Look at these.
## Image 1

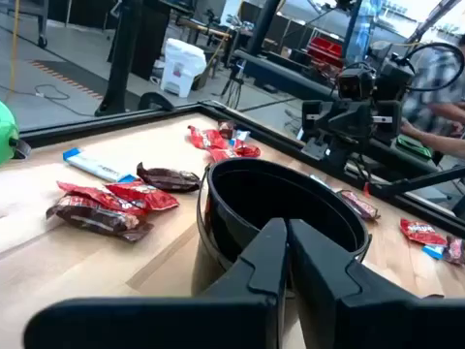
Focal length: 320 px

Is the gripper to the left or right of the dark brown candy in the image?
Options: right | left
right
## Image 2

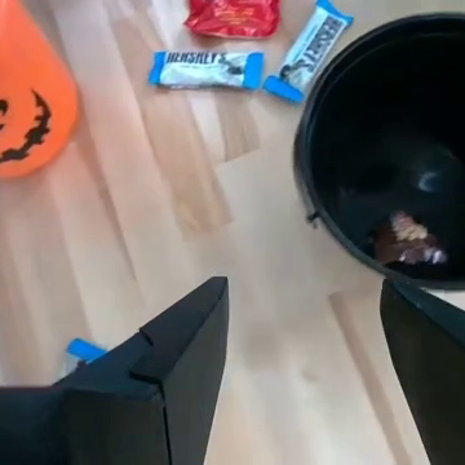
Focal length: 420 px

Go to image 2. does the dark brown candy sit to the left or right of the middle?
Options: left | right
right
